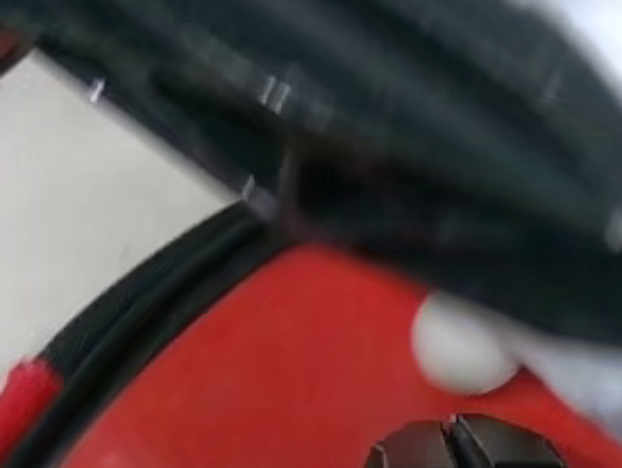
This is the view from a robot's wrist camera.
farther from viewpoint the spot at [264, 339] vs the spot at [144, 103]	The spot at [264, 339]
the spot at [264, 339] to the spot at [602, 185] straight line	6 centimeters
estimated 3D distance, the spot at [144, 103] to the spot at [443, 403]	5 centimeters
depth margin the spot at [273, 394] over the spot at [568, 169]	4 centimeters
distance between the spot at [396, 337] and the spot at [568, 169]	5 centimeters
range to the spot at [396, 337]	11 centimeters
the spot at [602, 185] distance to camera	7 centimeters
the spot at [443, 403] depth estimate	10 centimeters
